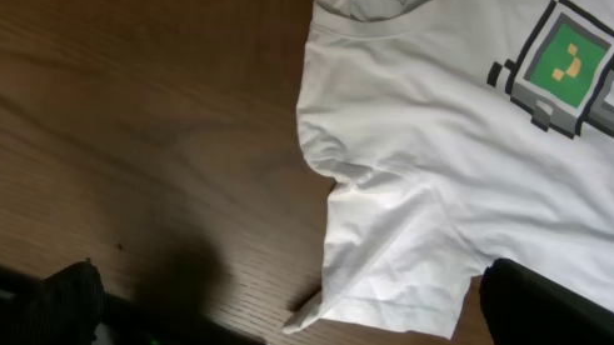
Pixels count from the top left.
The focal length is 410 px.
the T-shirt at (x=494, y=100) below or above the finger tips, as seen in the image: Above
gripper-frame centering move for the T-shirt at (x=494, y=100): Right: 178 millimeters; down: 55 millimeters
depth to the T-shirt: 356 millimeters
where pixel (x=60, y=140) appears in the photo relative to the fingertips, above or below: Above
